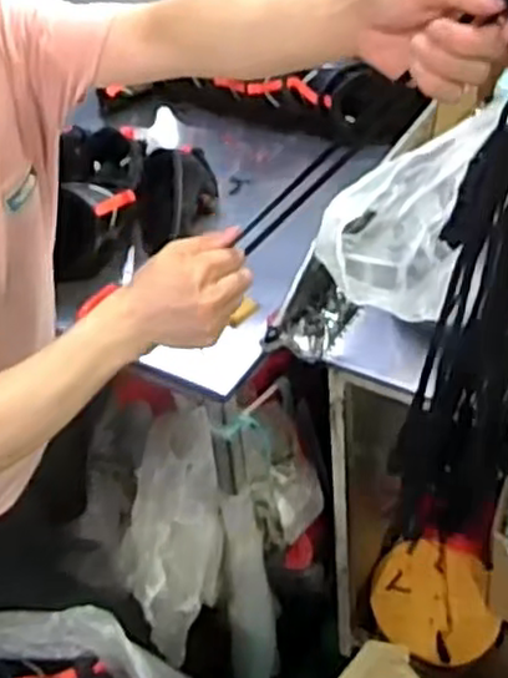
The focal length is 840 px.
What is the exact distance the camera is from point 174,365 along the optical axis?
1103 millimetres

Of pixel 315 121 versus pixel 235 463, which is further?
pixel 315 121

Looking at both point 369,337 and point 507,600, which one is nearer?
point 369,337

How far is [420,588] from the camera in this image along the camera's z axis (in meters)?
1.55

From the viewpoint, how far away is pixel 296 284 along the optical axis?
108.6cm

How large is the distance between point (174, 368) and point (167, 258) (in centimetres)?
47.2

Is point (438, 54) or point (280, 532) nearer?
point (438, 54)

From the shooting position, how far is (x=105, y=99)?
5.371 feet

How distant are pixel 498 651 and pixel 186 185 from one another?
1.00m

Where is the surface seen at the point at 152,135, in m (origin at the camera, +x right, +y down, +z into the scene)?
(-0.197, -0.396, 1.605)

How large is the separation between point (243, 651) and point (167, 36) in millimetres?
1056

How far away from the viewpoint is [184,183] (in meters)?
1.25

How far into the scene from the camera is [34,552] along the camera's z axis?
1.39 m

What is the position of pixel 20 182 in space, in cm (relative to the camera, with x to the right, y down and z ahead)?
(-23.3, -15.7, 83.2)

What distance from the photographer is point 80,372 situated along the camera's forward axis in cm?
65.4

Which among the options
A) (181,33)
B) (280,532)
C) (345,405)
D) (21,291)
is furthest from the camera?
(280,532)

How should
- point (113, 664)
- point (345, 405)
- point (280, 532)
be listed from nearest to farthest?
point (113, 664)
point (345, 405)
point (280, 532)

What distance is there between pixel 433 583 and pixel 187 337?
108.1 cm

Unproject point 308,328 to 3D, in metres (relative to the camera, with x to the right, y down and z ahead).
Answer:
(0.074, -0.015, 1.128)

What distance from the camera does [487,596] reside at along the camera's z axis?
153.0cm

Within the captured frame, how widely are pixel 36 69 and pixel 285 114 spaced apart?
2.692 ft

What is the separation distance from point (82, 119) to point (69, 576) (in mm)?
865

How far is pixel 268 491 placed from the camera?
4.136ft
